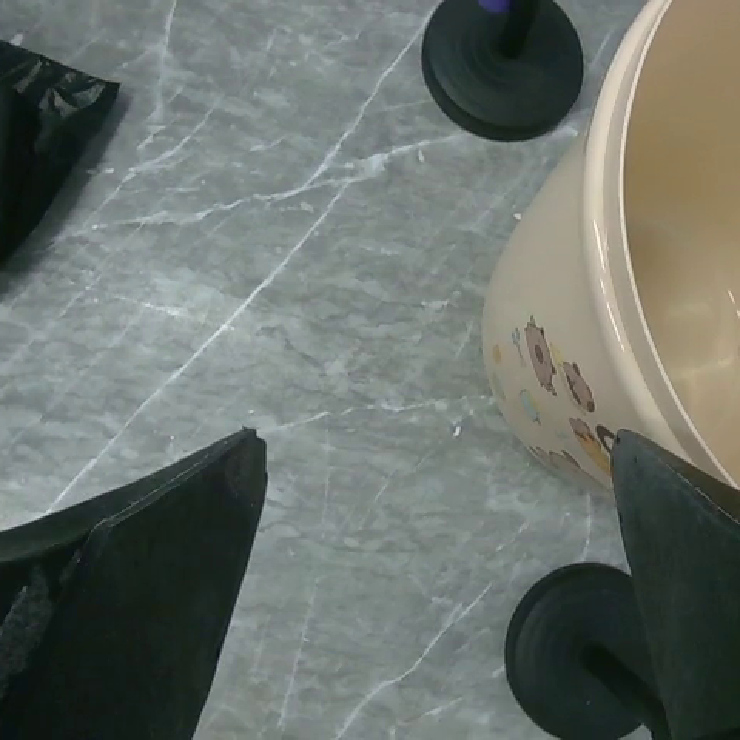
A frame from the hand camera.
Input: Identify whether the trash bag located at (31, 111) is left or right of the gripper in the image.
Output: left
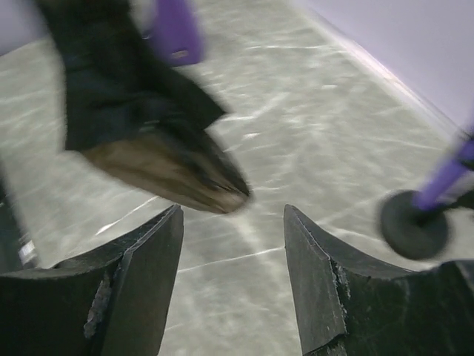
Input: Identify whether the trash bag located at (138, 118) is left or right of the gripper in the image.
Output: left
